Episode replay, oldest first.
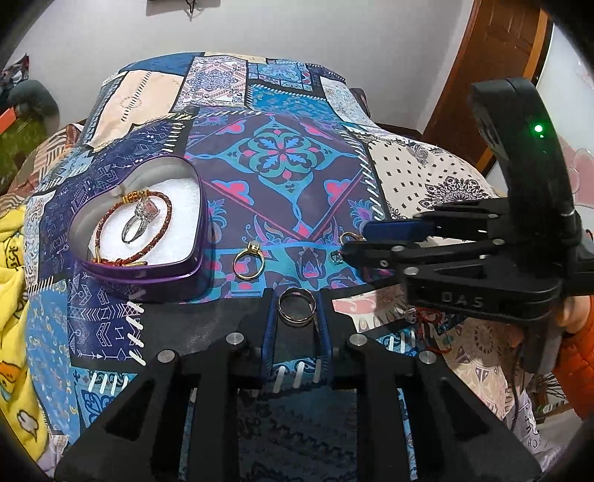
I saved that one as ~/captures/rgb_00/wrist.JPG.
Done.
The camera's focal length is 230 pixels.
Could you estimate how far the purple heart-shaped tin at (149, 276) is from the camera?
about 9.1 cm
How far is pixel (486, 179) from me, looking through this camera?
about 87.0 cm
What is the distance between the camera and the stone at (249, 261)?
about 13.9 cm
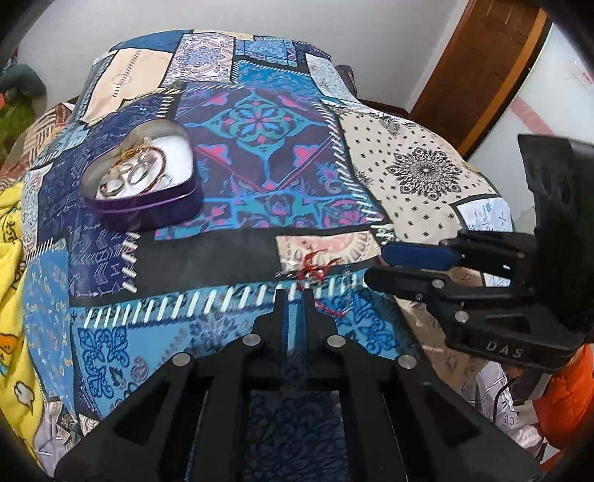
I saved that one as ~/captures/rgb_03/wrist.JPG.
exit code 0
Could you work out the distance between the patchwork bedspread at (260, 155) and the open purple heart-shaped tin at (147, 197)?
about 11.3 cm
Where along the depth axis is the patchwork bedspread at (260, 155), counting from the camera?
about 20.2 cm
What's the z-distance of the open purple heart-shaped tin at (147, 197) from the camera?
about 12.1 cm
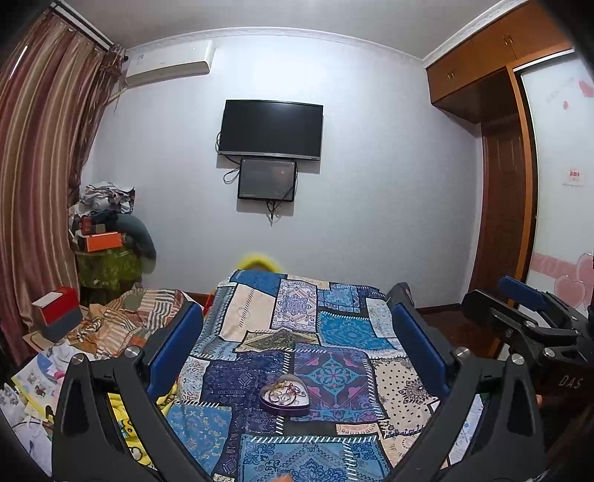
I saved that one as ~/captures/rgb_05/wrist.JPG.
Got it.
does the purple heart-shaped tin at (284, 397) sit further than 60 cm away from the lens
no
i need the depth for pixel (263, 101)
about 144.8 cm
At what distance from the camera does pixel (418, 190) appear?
about 172.6 cm
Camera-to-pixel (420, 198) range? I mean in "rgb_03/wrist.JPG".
about 23.8 cm
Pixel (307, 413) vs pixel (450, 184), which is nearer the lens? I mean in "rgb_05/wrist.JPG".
pixel (307, 413)
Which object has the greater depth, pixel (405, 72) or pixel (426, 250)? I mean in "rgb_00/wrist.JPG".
pixel (405, 72)
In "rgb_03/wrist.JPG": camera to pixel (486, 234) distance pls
about 13.2 cm
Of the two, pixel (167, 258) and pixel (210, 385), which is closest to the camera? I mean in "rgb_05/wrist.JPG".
pixel (210, 385)
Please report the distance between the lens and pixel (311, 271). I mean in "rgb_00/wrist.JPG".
about 14.6 cm
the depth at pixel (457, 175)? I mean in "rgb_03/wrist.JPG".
about 23.5 cm
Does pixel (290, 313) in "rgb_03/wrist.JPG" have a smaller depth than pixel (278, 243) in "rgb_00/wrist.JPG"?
yes
